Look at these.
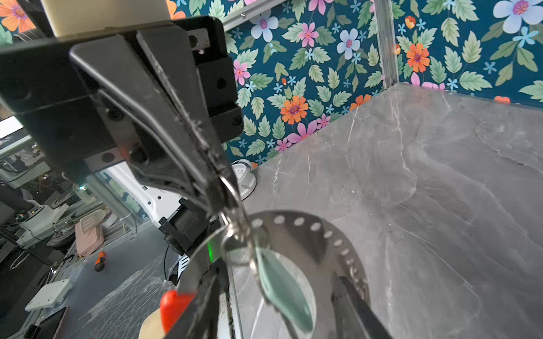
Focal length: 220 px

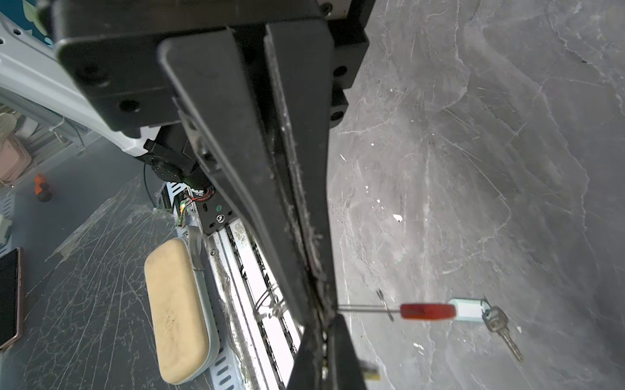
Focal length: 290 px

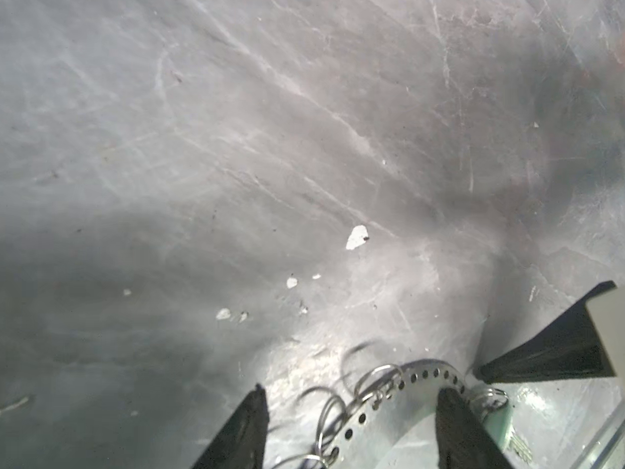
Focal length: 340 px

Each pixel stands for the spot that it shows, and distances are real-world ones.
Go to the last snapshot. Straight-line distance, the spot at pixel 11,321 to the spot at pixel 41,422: 3 cm.
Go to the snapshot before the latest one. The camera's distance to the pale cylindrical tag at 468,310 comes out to 35 cm.
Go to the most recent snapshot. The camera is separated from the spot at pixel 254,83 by 13 cm.
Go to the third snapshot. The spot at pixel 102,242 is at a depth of 11 cm.
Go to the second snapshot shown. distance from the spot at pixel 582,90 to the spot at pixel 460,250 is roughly 29 cm
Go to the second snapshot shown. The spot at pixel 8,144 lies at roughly 68 cm from the camera.
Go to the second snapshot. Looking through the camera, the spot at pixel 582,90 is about 39 cm away.
